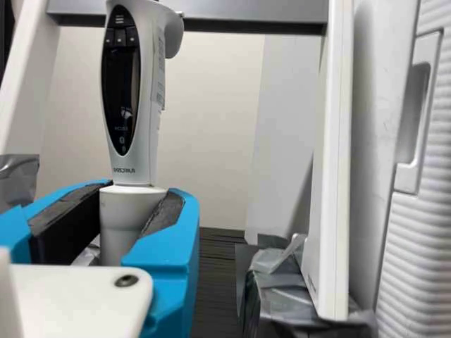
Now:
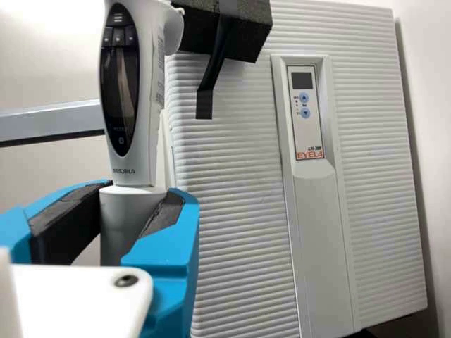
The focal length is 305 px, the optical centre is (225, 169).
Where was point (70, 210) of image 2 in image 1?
on the gripper
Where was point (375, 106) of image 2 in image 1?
out of view
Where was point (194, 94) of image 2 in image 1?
out of view
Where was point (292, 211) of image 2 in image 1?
out of view
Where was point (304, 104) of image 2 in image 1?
out of view
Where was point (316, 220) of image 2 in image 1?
out of view
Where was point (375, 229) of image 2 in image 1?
out of view
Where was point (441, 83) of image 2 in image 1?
out of view
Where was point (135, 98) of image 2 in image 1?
moved
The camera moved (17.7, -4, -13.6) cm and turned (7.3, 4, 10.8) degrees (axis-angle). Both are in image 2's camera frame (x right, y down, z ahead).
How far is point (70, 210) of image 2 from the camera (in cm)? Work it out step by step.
Same point in image 1: it moves with the camera, so can't triangulate
Depth ≈ 10.2 cm
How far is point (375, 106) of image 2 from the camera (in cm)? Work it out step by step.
Same point in image 1: out of view, so can't triangulate
Depth ≈ 43.0 cm
